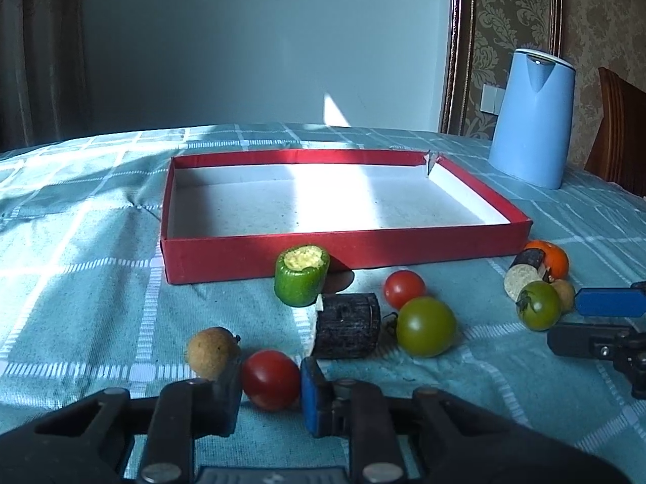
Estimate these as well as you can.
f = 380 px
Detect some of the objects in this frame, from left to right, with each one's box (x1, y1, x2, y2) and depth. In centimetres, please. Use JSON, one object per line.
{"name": "red cardboard box", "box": [160, 149, 532, 284], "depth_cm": 33.4}
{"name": "brown round fruit", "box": [186, 327, 240, 380], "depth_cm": 17.1}
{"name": "green zucchini piece", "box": [274, 245, 330, 307], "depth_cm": 22.2}
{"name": "black cylindrical chunk", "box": [310, 293, 381, 359], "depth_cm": 18.1}
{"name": "green tomato", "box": [396, 296, 457, 358], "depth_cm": 18.5}
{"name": "blue electric kettle", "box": [489, 49, 575, 189], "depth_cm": 49.5}
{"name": "green tomato", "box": [516, 281, 562, 331], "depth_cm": 20.7}
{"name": "orange fruit", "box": [523, 240, 570, 279], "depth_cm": 24.3}
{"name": "brown round fruit", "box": [551, 279, 575, 314], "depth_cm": 21.8}

